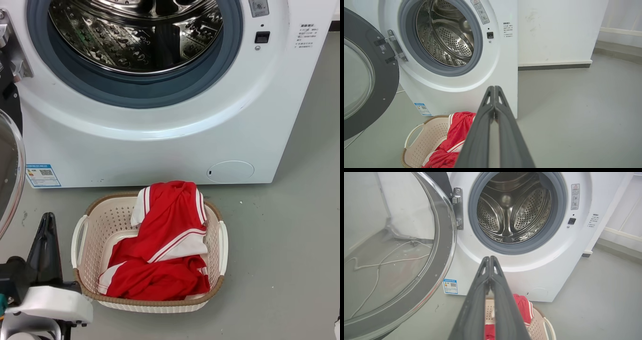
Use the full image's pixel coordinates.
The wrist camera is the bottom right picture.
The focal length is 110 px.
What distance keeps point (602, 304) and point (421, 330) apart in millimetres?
1052

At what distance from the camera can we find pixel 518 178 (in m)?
0.63

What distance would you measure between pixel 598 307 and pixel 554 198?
29.69 inches

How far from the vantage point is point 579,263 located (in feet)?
3.44

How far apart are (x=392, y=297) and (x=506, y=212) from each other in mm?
727

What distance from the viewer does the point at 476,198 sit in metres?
0.38

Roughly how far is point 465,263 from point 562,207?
0.43 metres

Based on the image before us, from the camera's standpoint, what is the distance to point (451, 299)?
647mm

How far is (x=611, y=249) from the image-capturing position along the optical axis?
1363mm

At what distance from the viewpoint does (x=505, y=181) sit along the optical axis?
2.097 ft

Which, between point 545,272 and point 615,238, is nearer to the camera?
point 545,272

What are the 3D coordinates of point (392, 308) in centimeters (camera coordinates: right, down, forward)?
(-20.5, 11.6, 22.9)

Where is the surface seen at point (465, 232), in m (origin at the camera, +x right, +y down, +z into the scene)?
(-0.100, -0.080, 0.450)

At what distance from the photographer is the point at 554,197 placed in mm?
385

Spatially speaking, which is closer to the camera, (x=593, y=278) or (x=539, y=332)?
(x=539, y=332)

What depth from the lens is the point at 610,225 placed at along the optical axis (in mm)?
1376

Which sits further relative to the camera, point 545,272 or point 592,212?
point 545,272
